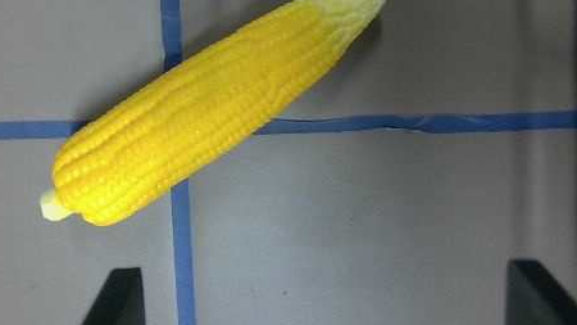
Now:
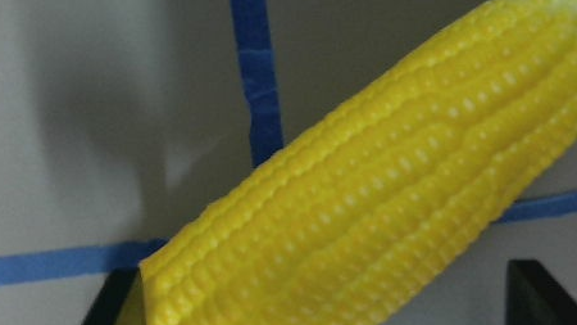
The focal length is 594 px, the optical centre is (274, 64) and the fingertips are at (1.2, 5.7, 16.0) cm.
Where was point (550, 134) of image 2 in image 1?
[302, 63]
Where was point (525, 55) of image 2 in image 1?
[294, 25]
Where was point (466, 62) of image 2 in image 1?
[267, 26]
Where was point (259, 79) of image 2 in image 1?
[171, 33]
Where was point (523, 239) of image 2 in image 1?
[314, 143]
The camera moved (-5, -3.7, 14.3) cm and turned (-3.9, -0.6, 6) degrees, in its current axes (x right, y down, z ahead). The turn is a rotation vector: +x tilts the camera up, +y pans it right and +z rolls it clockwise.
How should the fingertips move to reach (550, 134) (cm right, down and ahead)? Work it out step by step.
Same point in image 1: (302, 63)
Lens distortion: small
With the camera's turn undone = (302, 63) rotated by (3.9, 0.6, -6) degrees = (306, 19)
Shift in x = 306 − 550 = -244 px
Pixels from centre = 306 − 274 = 32 px
Depth = (focal length × move right − pixels from centre × move ahead) / shift = (594 × (-5) − 32 × 14.3) / (-244) = (-2970 − 457.6) / (-244) = -3427.6 / (-244) = 14.0 cm
Right of the camera = (x − centre x) × depth / focal length = (550 − 274) × 14.0 / 594 = 6.5 cm
Down from the camera = (y − centre y) × depth / focal length = (134 − 64) × 14.0 / 594 = 1.6 cm
From the fingertips = (right, down, depth) − fingertips = (6.5, 1.6, 14.0) − (1.2, 5.7, 16.0) = (5.3, -4.1, -2.0) cm
Would closing now pinch that exact spot? no
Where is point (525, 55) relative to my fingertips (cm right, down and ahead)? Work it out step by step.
Same point in image 1: (294, 25)
Lens distortion: small
With the camera's turn undone = (294, 25) rotated by (3.9, 0.6, -6) degrees = (294, -18)
Shift in x = 294 − 525 = -231 px
Pixels from centre = 294 − 274 = 20 px
Depth = (focal length × move right − pixels from centre × move ahead) / shift = (594 × (-5) − 20 × 14.3) / (-231) = (-2970 − 286) / (-231) = -3256 / (-231) = 14.1 cm
Right of the camera = (x − centre x) × depth / focal length = (525 − 274) × 14.1 / 594 = 6.0 cm
Down from the camera = (y − centre y) × depth / focal length = (55 − 64) × 14.1 / 594 = -0.2 cm
From the fingertips = (right, down, depth) − fingertips = (6.0, -0.2, 14.1) − (1.2, 5.7, 16.0) = (4.8, -5.9, -1.9) cm
Would closing now pinch that exact spot? no
